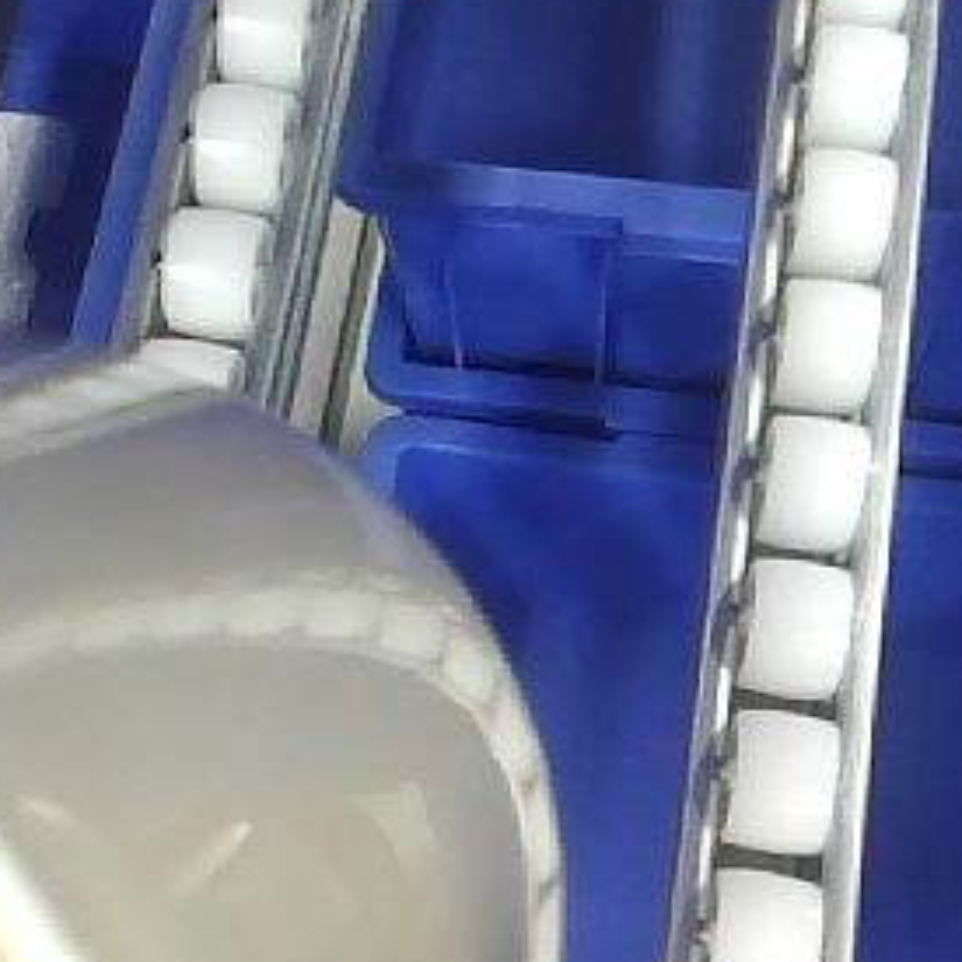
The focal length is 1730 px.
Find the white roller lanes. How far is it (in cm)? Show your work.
Location: (806, 522)
Endpoints: (743, 450), (872, 462)
Apparent span = √((872 - 743)² + (462 - 450)²) = 130 px
True span ≈ 2.8 cm
Distance from the camera = focal length × true span / apparent span = 1730 × 2.8 / 130 = 37.3 cm
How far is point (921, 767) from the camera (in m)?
0.81
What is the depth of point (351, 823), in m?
0.09
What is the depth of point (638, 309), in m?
0.74
